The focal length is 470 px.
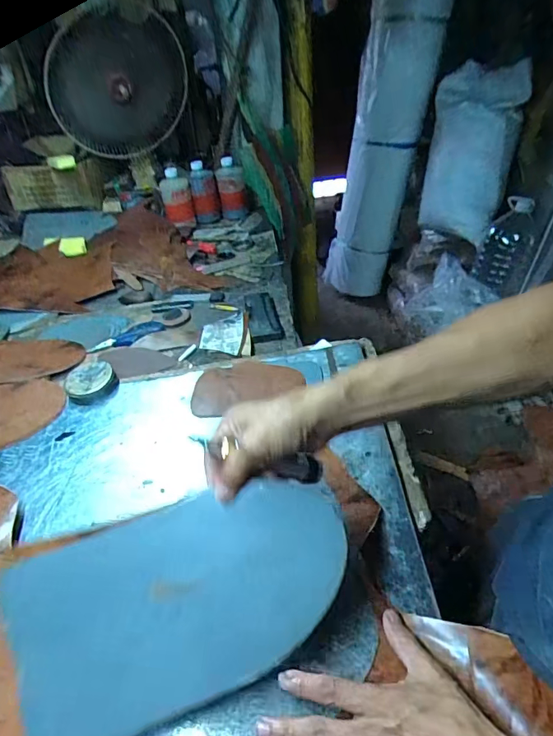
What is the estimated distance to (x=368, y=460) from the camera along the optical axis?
55.9cm

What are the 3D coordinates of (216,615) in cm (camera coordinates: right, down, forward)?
(-5.1, 20.8, 39.4)

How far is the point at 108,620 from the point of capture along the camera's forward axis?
40.0 centimetres

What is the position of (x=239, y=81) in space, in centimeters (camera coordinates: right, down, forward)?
(-8.9, -69.4, 113.1)

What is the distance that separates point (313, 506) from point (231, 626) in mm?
118

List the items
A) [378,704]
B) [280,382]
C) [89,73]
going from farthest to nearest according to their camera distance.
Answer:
[89,73]
[280,382]
[378,704]

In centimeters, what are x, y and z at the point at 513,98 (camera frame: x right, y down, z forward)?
(88.6, -100.7, 175.8)

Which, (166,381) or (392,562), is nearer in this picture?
(392,562)

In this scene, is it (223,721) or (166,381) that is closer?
(223,721)

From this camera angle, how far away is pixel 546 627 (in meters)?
0.330

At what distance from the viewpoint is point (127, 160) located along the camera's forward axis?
1305 millimetres

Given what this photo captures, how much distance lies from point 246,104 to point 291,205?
10.82 inches

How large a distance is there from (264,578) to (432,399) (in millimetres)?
208

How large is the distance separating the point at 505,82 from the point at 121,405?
1.874 metres

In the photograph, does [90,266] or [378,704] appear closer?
[378,704]

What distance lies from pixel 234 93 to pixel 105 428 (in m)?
0.914

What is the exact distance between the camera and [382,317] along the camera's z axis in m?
2.223

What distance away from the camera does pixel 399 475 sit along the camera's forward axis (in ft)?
1.761

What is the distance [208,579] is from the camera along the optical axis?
404mm

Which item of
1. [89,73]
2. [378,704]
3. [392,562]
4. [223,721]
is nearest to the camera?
[378,704]

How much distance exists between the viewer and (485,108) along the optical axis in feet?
5.807

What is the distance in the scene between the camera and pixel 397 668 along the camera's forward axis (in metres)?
0.403

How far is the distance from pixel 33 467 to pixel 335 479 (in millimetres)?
405
